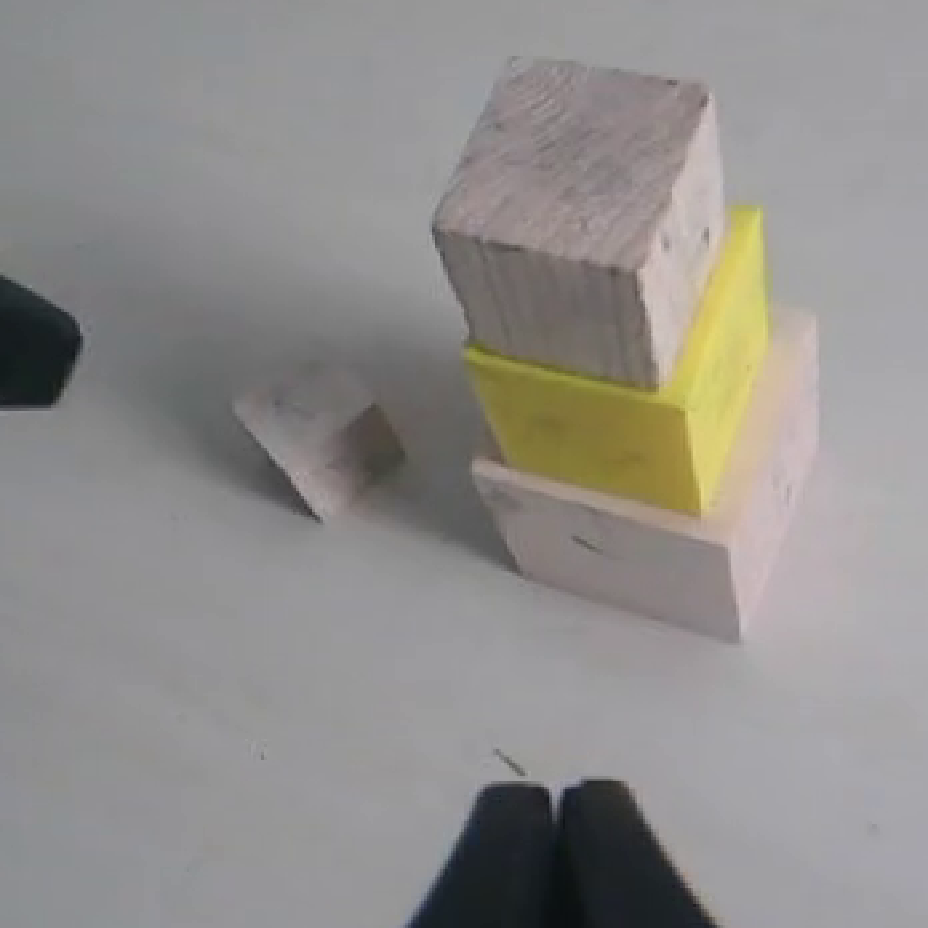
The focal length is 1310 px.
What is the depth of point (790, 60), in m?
0.531
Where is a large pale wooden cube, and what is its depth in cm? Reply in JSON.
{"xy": [684, 569], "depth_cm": 38.8}
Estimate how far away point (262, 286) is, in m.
0.539
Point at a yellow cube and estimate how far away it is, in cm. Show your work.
Pixel: (606, 436)
Edges: (515, 467), (770, 334)
Apparent span = sqrt((770 - 515)^2 + (467 - 334)^2) = 288 px
Real span ≈ 8.1 cm
Distance = focal length * real span / apparent span = 1310 * 8.1 / 288 = 36.8 cm
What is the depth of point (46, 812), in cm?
45.7
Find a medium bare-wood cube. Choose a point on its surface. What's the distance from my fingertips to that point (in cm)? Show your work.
Where the fingertips would meet: pixel (556, 885), depth ≈ 12.0 cm
Medium bare-wood cube: pixel (582, 214), depth ≈ 27.7 cm
Ahead = object depth - fingertip depth = 27.7 - 12.0 = 15.7 cm
Right of the fingertips ≈ 0.8 cm
Down from the fingertips ≈ -9.7 cm
Straight-line distance = sqrt(ahead^2 + right^2 + down^2) = sqrt(15.7^2 + 0.8^2 + (-9.7)^2) = 18.5 cm
